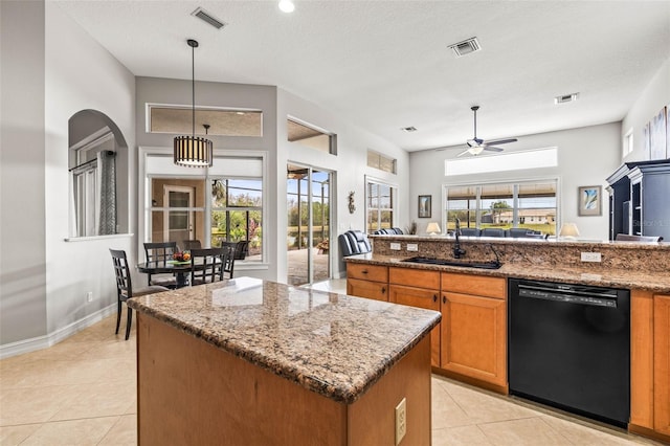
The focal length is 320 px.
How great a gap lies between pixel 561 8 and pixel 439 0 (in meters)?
1.23

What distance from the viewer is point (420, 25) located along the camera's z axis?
3377 millimetres

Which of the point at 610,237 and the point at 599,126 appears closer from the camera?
the point at 610,237

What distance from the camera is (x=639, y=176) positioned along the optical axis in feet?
11.9

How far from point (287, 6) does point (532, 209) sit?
738 cm

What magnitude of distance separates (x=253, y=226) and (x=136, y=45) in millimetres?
2683

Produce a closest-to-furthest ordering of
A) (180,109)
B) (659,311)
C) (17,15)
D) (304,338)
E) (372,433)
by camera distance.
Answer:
(372,433), (304,338), (659,311), (17,15), (180,109)

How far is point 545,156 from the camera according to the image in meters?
7.61

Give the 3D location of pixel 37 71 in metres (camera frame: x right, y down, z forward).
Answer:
(-2.79, -1.42, 2.96)

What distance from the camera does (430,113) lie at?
20.2ft

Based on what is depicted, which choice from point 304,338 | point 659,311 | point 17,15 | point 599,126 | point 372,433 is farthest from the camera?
point 599,126

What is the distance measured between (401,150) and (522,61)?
16.7 feet

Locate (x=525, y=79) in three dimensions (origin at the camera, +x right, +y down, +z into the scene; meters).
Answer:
(2.77, -2.10, 4.61)

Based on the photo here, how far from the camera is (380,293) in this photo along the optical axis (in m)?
2.68

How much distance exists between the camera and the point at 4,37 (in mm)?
2816

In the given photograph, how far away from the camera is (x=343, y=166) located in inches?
262

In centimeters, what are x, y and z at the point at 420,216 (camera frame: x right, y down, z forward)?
(254, -20, 941)

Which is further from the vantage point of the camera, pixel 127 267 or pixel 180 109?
pixel 180 109

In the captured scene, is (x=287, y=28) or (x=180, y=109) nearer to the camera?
(x=287, y=28)

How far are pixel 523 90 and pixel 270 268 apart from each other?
487 centimetres

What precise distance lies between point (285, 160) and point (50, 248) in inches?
120

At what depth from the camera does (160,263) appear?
3.54 metres

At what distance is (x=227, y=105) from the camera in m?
4.72
